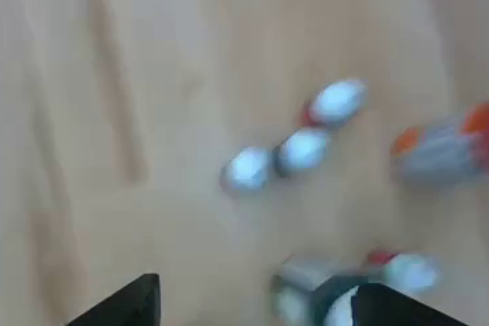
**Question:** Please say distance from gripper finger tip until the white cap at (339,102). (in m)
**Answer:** 0.123 meters

